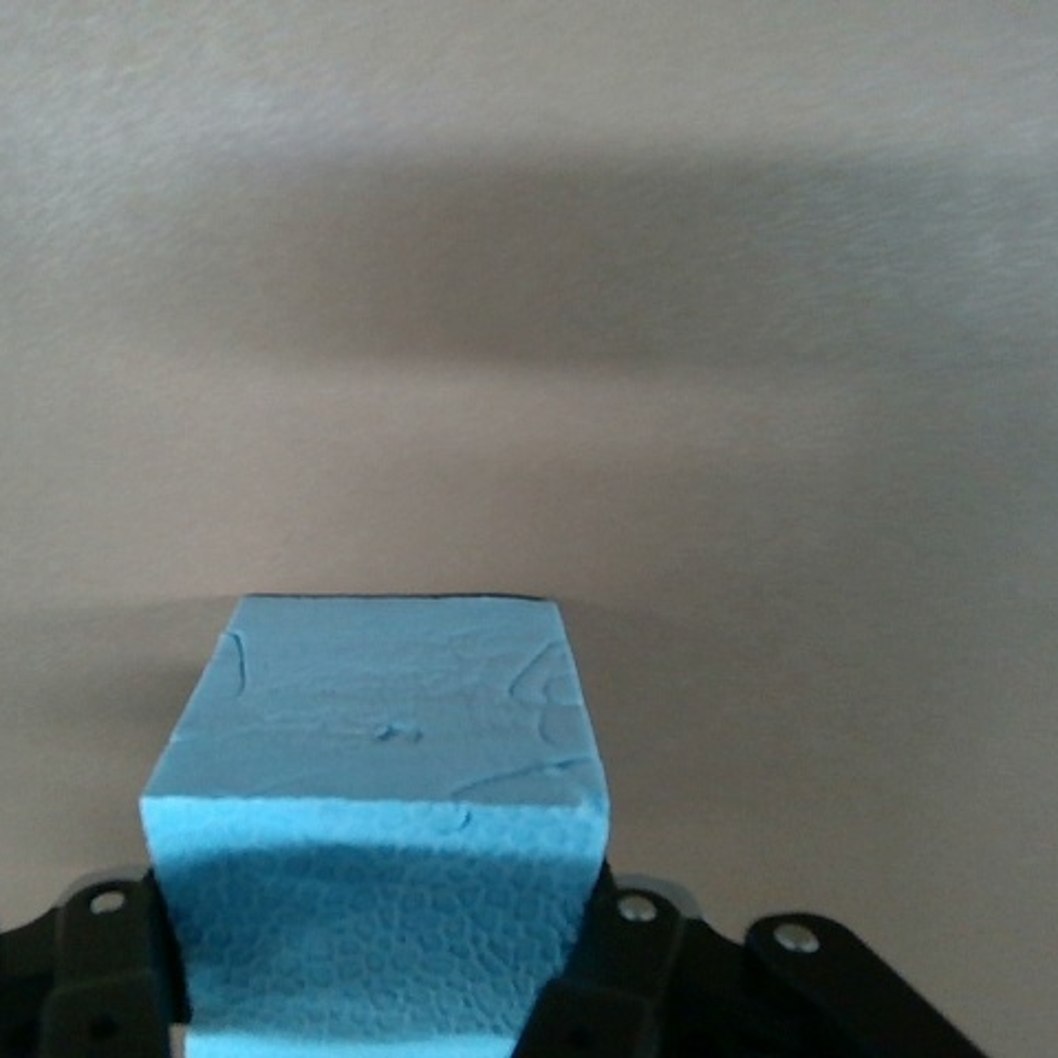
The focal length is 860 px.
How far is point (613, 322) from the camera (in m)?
0.14
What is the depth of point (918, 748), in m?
0.17
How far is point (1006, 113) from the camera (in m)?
0.13
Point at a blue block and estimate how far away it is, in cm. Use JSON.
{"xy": [375, 803], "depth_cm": 11.0}
